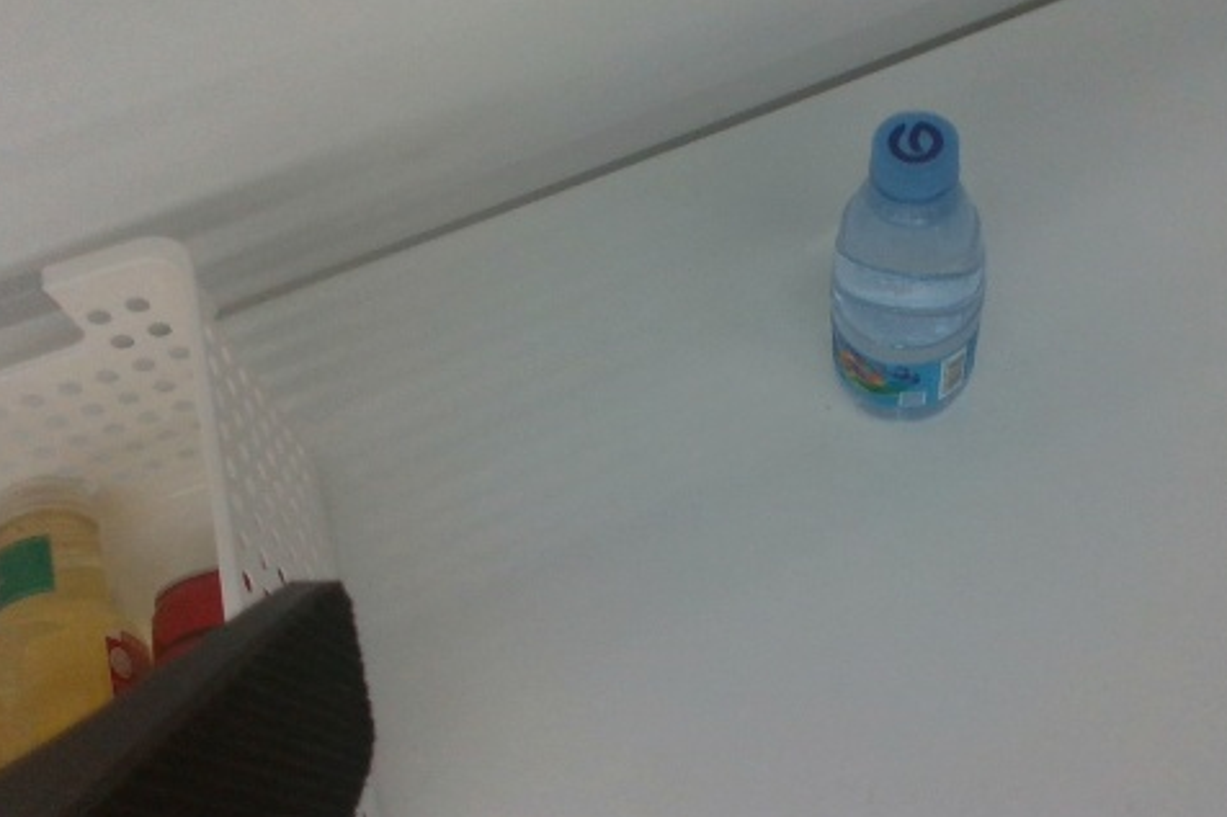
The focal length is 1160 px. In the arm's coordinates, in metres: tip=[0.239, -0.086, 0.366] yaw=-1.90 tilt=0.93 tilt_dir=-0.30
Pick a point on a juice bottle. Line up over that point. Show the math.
Juice bottle: pixel (57, 658)
Going straight down, the gripper lands: below the picture
Error right in the picture: about -0.298 m
Error up in the picture: about 0.109 m
Picture right, in the arm's axes = (cos(yaw), sin(yaw)) = (cos(-1.90), sin(-1.90)) = (-0.323, -0.946)
Picture up, in the arm's axes = (-sin(yaw), cos(yaw)) = (0.946, -0.323)
Move = error right * picture right + error up * picture up = -0.298 * (-0.323, -0.946) + 0.109 * (0.946, -0.323) = (0.199, 0.247) m
New position = tip + move = (0.239, -0.086) + (0.199, 0.247) = (0.438, 0.161) m
Length of the move = sqrt(0.199^2 + 0.247^2) = 0.317 m
Lined up to begin with (within 0.02 m)? 0.317 >= 0.02, so no
